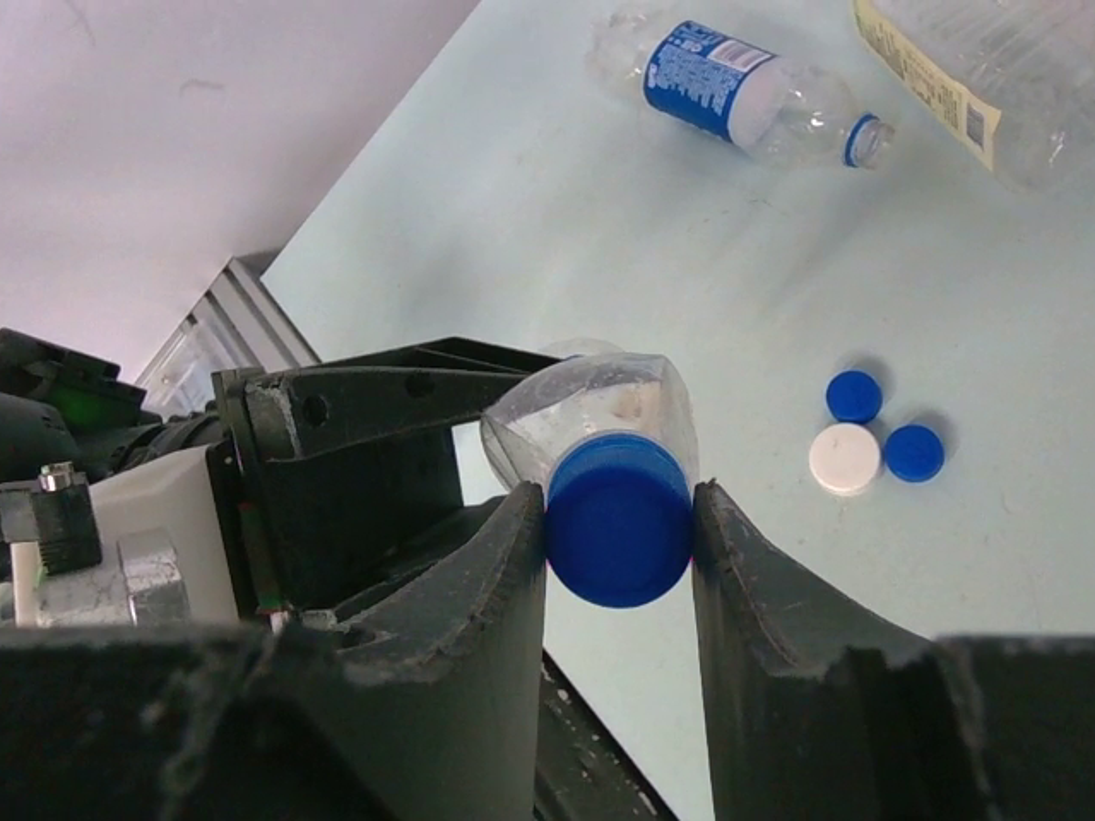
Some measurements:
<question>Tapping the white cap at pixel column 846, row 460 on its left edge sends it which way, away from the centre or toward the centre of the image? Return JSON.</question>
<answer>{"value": "away from the centre"}</answer>
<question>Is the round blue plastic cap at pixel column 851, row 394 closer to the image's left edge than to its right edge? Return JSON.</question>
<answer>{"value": "no"}</answer>
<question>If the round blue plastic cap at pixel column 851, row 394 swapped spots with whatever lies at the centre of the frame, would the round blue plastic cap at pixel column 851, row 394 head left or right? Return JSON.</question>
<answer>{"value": "left"}</answer>
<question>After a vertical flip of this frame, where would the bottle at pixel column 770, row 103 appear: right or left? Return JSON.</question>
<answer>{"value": "right"}</answer>
